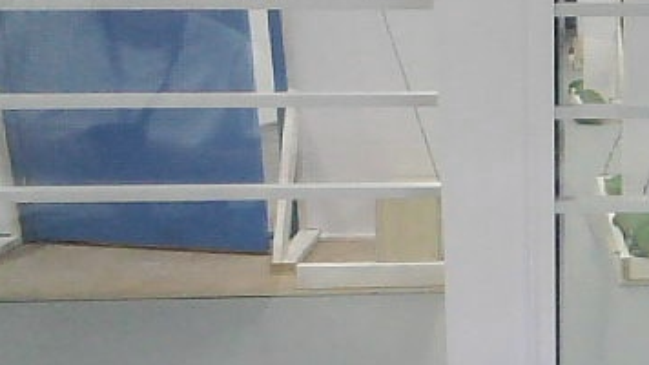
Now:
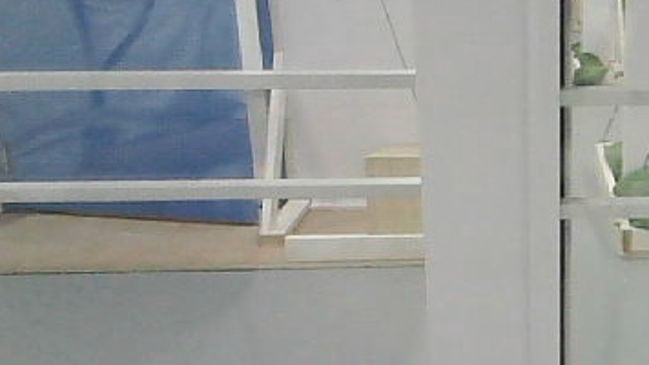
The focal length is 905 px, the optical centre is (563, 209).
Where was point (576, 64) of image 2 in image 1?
[578, 100]
